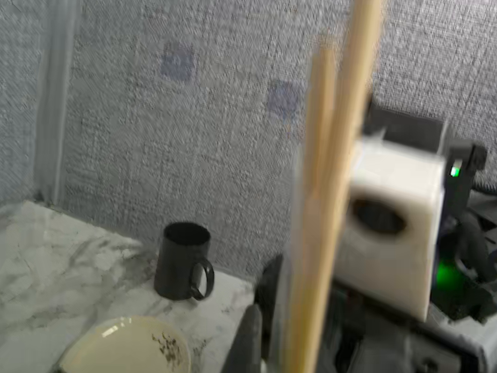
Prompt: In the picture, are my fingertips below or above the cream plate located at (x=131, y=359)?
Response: Above.

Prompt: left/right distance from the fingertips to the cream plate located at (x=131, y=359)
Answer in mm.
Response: 175 mm left.

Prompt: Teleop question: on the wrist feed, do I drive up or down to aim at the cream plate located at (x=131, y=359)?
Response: Down.

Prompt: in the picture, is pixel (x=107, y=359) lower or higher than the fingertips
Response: Lower.

